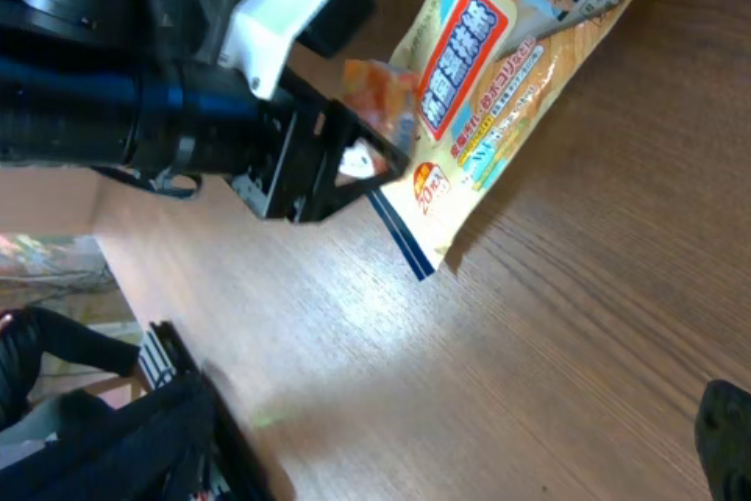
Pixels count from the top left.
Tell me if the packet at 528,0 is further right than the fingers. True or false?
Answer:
True.
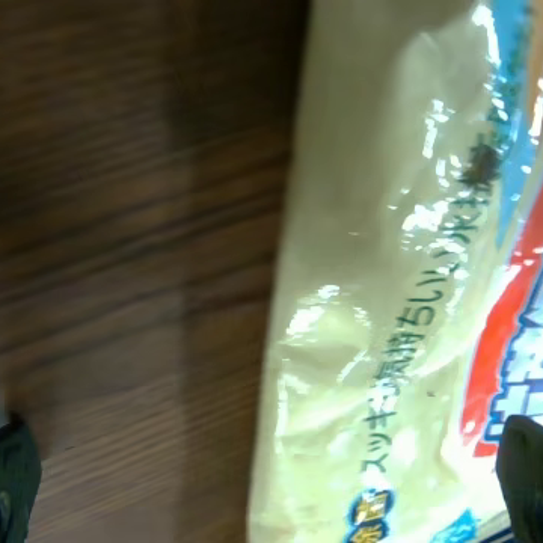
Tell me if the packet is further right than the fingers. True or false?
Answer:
True.
